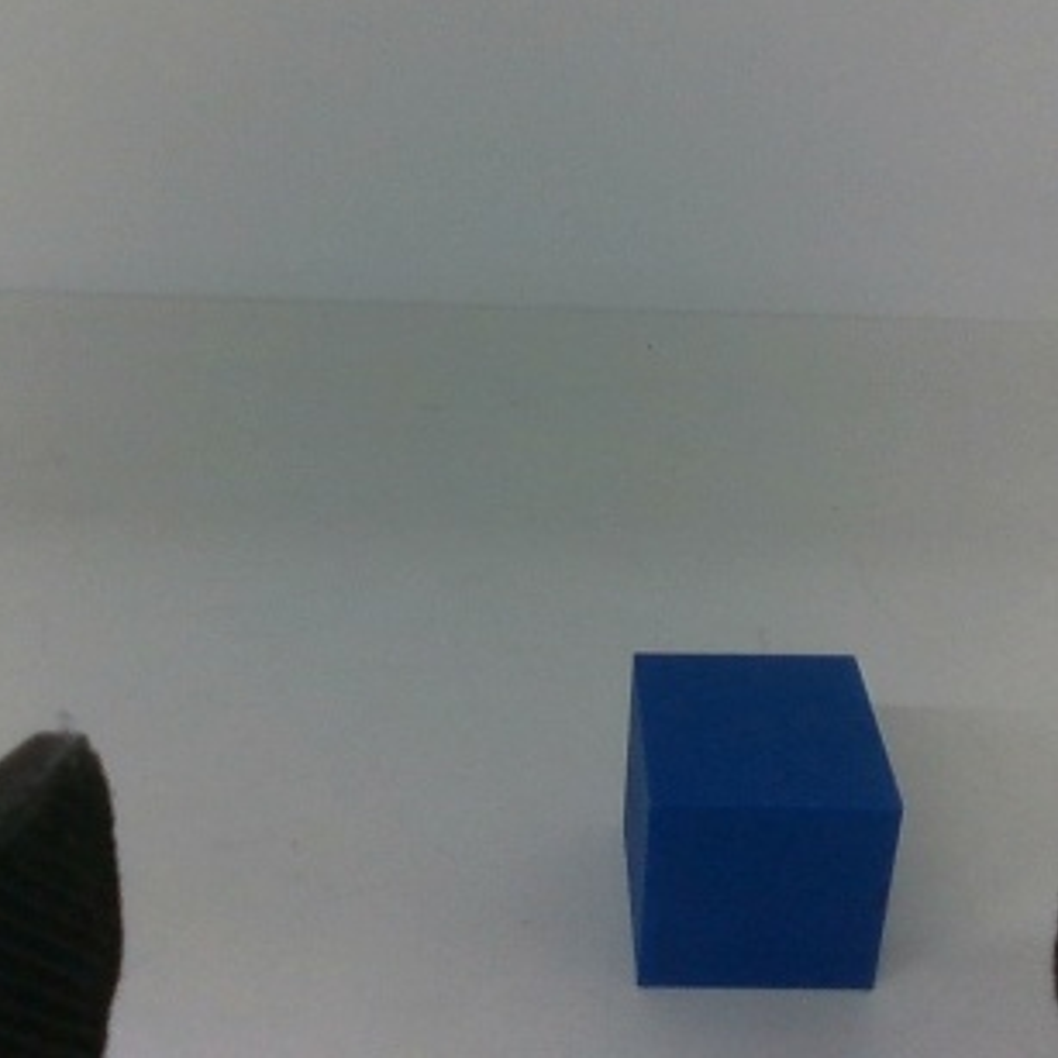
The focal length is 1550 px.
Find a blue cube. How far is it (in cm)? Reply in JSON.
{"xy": [759, 818], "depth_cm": 30.3}
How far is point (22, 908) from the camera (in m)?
0.098
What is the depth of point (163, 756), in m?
0.392
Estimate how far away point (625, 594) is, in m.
0.460
